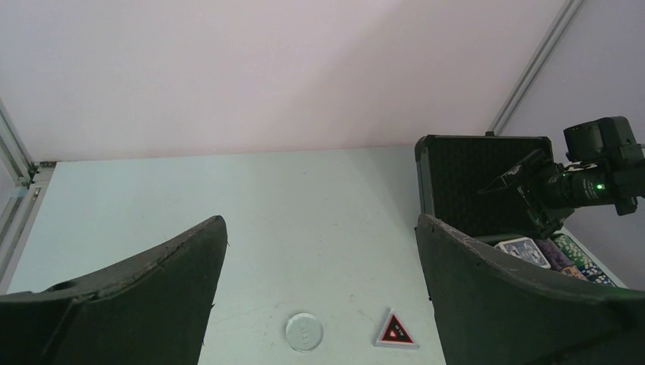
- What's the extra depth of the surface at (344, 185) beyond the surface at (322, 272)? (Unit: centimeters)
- 18.3 cm
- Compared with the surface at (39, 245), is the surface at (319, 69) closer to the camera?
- nope
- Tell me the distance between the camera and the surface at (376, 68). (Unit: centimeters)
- 74.5 cm
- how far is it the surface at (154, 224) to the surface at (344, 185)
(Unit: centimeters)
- 40.3 cm
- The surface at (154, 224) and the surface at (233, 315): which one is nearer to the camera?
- the surface at (233, 315)
